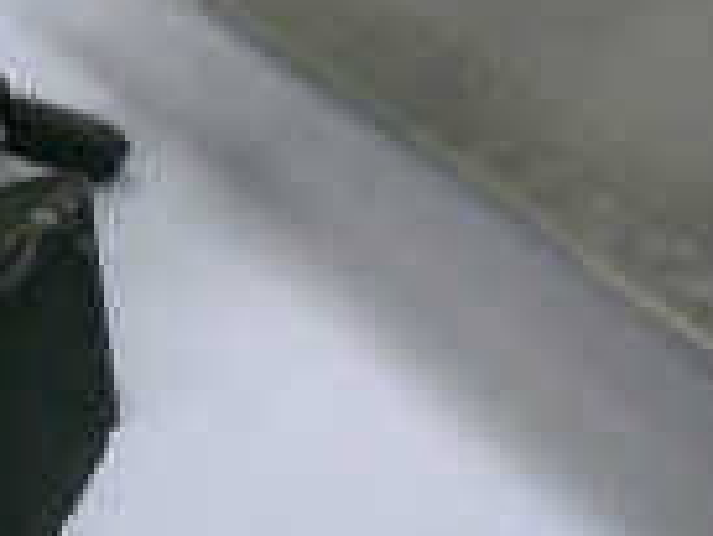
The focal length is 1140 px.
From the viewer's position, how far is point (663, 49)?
366 millimetres

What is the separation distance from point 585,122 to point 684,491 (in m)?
0.130

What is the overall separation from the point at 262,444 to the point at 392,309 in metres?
0.053

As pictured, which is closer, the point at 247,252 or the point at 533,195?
the point at 533,195

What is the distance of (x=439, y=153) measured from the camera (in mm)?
372

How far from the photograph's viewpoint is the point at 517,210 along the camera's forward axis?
1.138 feet

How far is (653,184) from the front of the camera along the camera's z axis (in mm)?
337

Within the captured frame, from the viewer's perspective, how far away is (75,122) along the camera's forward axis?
404mm

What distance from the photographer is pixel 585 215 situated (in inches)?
13.35

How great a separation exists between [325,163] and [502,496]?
140 mm

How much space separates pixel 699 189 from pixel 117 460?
0.617 ft

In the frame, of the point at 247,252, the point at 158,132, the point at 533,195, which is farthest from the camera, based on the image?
the point at 158,132

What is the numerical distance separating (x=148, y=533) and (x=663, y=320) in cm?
15.3

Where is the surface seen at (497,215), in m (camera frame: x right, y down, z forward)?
(0.045, -0.016, 0.353)

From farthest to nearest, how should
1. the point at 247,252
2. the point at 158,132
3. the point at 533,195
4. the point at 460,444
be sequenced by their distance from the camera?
the point at 158,132 → the point at 247,252 → the point at 533,195 → the point at 460,444

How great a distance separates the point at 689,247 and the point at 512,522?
0.305 ft

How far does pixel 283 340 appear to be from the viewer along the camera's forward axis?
35.6 centimetres

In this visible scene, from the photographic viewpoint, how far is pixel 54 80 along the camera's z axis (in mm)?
467

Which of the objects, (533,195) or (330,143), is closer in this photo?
(533,195)

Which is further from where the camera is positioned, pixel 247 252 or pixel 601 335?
pixel 247 252

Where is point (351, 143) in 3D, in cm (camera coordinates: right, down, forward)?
(-0.1, -4.3, 39.3)

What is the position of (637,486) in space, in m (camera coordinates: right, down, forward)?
(0.072, 0.056, 0.289)

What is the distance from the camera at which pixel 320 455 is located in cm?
32.9
